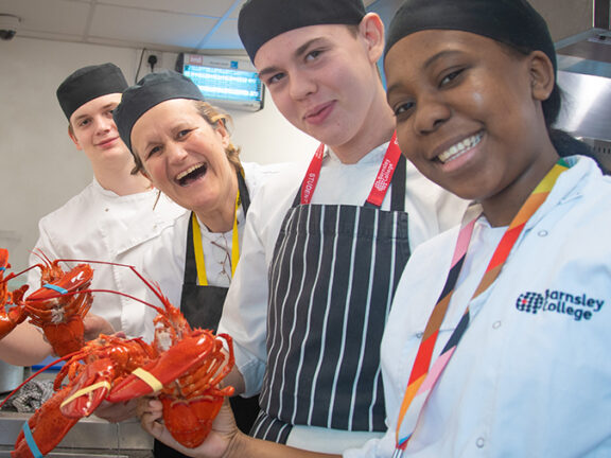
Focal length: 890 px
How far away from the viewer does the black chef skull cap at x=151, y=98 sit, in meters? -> 1.40 m
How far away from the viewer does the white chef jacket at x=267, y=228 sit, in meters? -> 1.25 m
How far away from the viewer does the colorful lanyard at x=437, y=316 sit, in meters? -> 0.95 m
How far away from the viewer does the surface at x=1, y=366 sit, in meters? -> 1.60 m
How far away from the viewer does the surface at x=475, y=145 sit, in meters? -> 0.89 m
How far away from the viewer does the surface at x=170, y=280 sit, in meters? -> 1.48 m
